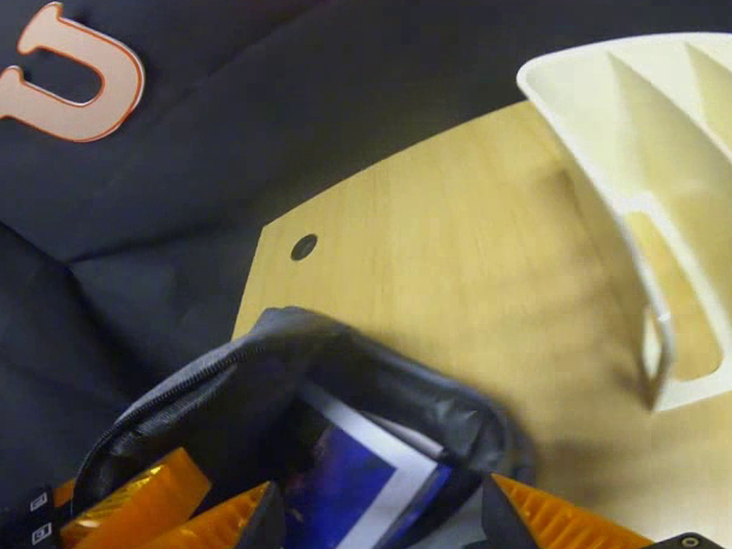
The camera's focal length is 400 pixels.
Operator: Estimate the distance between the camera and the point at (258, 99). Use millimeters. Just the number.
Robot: 509
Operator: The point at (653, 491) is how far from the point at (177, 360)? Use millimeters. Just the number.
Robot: 841
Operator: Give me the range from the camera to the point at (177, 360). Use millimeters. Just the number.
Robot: 748
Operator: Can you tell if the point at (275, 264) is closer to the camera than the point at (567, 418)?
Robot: No.
